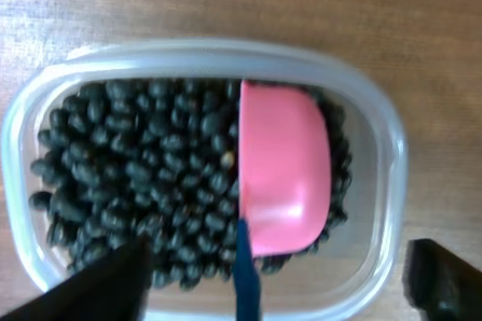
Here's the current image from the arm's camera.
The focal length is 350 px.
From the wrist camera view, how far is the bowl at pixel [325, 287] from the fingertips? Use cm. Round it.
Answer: 15 centimetres.
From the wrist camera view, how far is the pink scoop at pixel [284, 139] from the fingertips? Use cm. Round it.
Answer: 5 centimetres.
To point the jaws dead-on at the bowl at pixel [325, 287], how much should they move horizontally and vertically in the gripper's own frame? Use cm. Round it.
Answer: Right by 3 centimetres; down by 12 centimetres.
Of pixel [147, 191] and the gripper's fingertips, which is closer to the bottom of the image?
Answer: The gripper's fingertips.
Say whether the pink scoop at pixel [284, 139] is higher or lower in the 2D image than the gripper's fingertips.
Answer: Higher.
